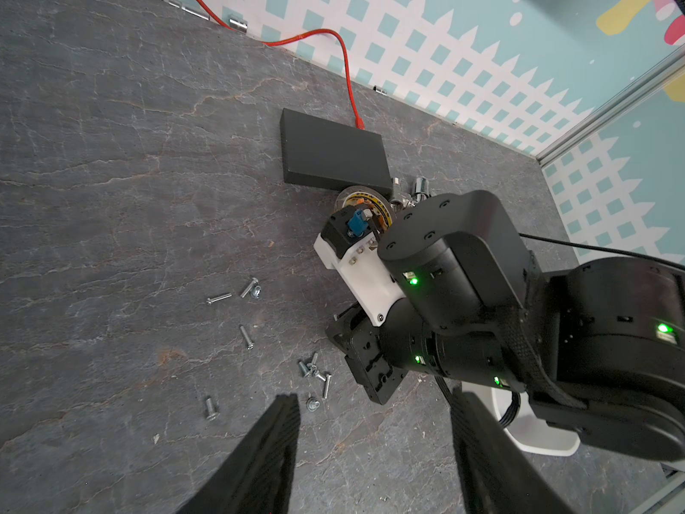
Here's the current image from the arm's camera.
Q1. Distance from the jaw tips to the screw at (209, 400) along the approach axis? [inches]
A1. Close to 4.1 in.

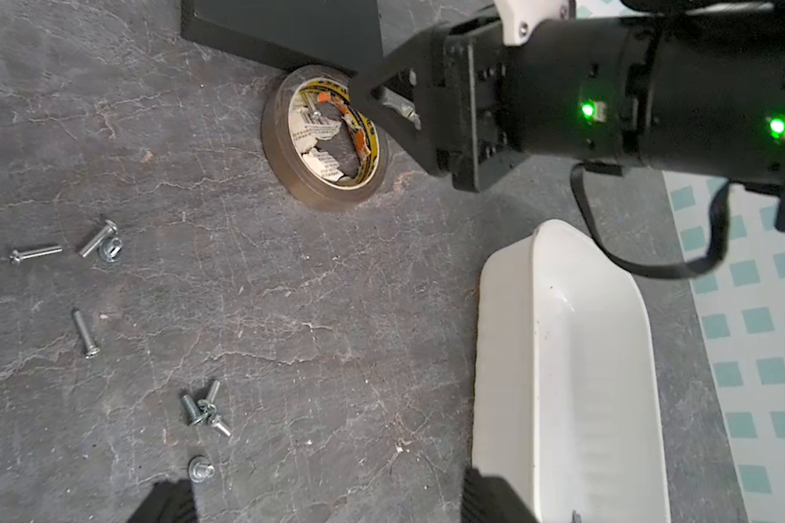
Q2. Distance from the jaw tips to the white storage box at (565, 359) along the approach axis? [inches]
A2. Close to 12.0 in.

